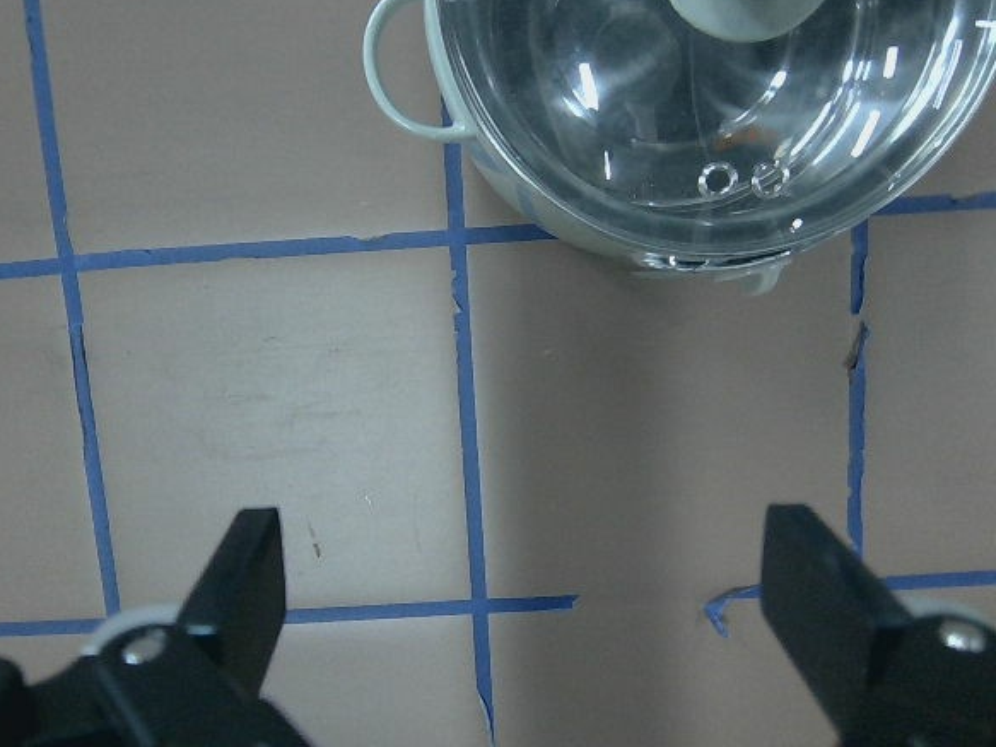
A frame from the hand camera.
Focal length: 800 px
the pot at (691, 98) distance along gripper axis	28.8 cm
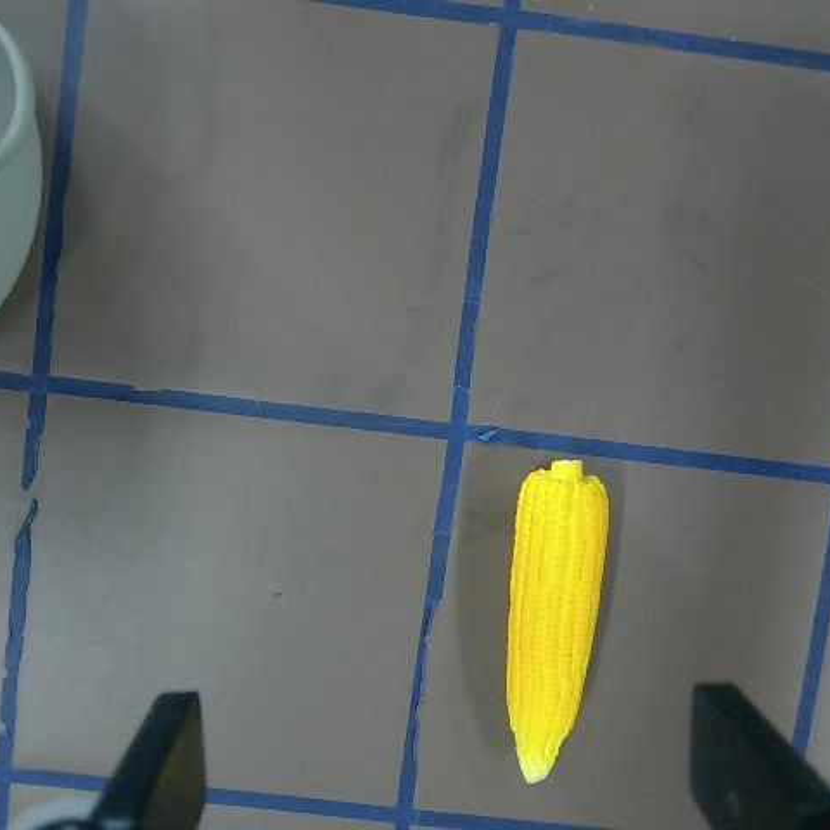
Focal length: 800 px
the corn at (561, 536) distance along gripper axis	27.0 cm
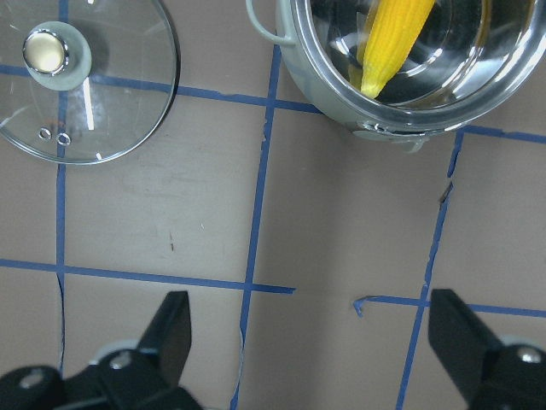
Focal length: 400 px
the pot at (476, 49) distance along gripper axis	26.9 cm
